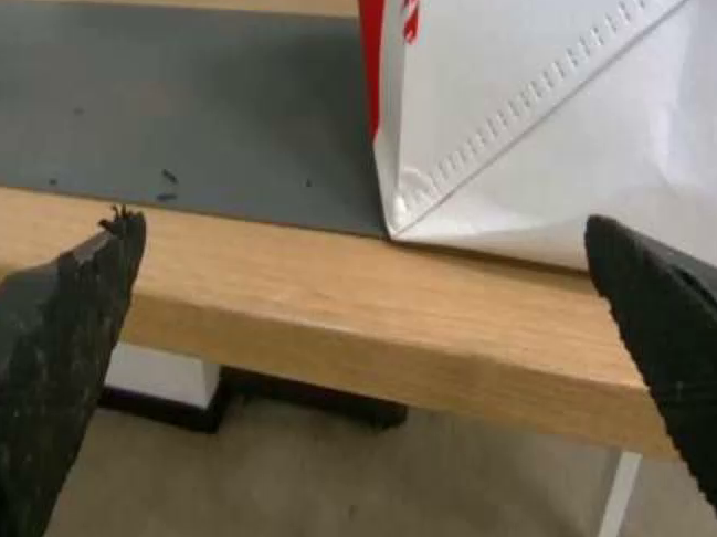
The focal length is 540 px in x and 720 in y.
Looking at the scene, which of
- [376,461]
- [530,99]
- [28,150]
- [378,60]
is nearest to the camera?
[530,99]

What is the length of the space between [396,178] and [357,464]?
1.09 meters

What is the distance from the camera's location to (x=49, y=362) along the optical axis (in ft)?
0.29

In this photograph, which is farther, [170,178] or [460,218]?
[170,178]

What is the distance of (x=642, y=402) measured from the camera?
0.22 m

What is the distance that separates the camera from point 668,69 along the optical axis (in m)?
0.21

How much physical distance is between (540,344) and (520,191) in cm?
5.1

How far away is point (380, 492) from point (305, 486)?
170 mm

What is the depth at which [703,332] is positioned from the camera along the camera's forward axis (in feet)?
0.32

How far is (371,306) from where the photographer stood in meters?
0.24

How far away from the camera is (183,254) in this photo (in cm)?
26.3

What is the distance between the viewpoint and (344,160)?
342 millimetres

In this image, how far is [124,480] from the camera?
3.984 feet

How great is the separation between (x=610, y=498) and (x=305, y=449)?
0.65 meters

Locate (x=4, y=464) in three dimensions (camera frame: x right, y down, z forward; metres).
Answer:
(-0.052, 0.022, 0.077)

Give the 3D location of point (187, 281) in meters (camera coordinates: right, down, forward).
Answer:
(-0.081, 0.004, 0.249)

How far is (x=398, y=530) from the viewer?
3.864 ft

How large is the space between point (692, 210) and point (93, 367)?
228mm

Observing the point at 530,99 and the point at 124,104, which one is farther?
the point at 124,104

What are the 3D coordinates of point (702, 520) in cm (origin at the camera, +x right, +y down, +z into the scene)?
(74.0, 40.7, 122.7)

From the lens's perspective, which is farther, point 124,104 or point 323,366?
point 124,104

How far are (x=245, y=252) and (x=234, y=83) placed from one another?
21.3 centimetres

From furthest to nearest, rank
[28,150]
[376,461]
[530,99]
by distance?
[376,461]
[28,150]
[530,99]
